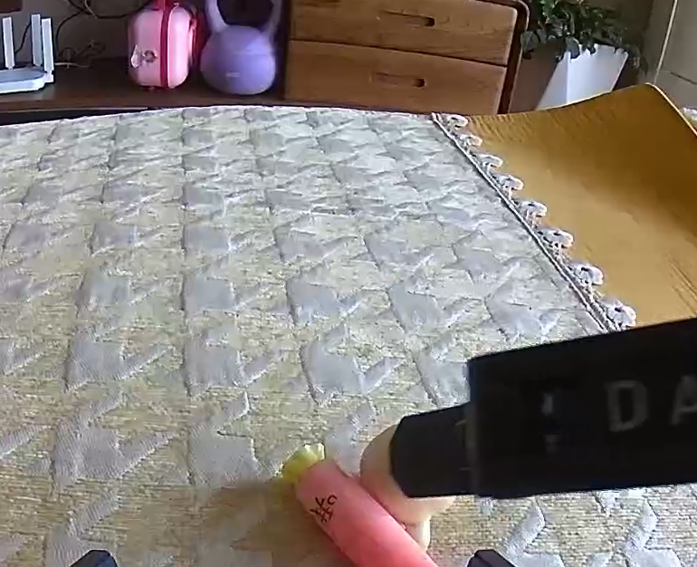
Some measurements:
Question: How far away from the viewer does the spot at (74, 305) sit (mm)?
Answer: It's 259 mm away.

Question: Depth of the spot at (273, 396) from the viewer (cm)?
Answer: 23.0 cm.

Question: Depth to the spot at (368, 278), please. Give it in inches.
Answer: Estimated at 11.9 in.

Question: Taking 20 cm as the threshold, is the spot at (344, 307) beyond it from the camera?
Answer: Yes.

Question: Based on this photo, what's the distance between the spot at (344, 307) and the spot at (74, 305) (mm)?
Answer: Around 110 mm, point to point.

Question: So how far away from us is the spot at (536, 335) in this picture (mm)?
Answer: It's roughly 283 mm from the lens.

